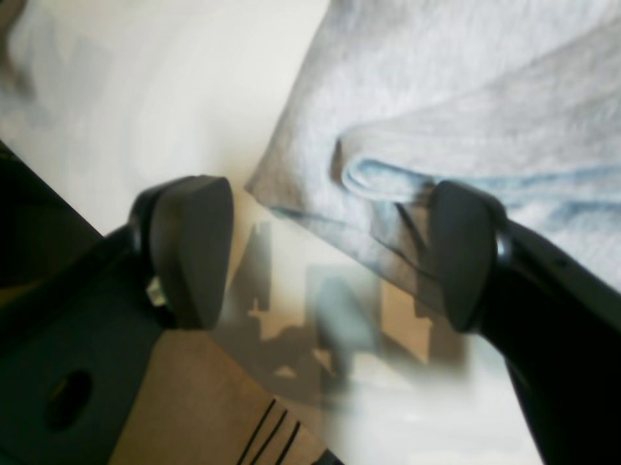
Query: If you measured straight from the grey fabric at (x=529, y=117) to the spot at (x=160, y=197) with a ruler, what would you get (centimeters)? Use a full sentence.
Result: Measured point to point, the grey fabric at (x=529, y=117) and the spot at (x=160, y=197) are 11.9 centimeters apart.
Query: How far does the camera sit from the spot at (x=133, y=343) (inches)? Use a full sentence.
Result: Looking through the camera, the spot at (x=133, y=343) is about 3.0 inches away.
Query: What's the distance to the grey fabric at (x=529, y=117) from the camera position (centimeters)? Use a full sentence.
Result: Measured from the camera, the grey fabric at (x=529, y=117) is 11.7 centimeters away.
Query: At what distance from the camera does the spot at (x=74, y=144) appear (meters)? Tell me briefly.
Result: The depth of the spot at (x=74, y=144) is 0.267 meters.
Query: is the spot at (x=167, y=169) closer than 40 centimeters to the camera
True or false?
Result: True
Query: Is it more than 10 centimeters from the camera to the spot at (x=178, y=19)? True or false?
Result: True
